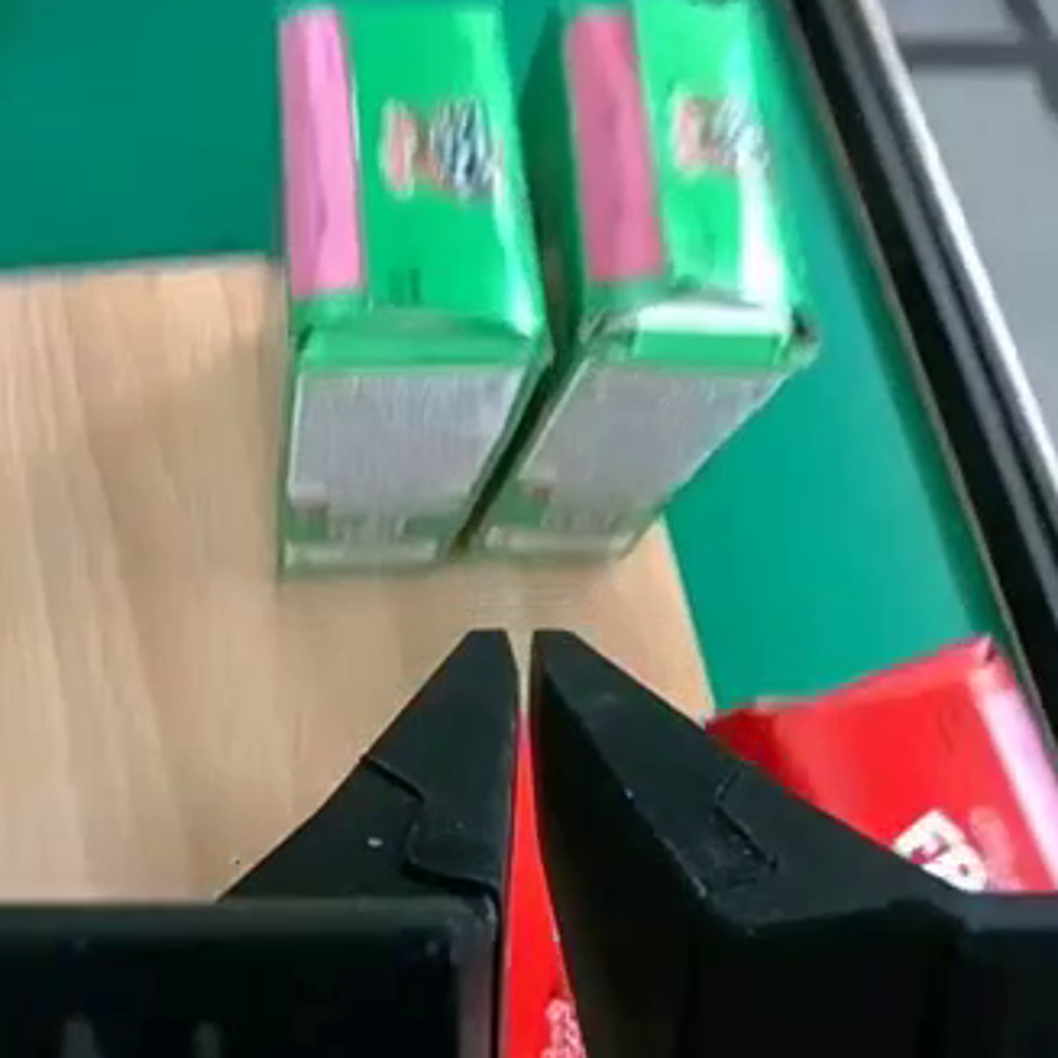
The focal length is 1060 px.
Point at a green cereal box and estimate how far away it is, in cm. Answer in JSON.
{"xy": [406, 218], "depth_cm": 16.2}
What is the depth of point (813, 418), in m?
0.364
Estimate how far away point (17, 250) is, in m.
0.336
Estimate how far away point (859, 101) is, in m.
0.405
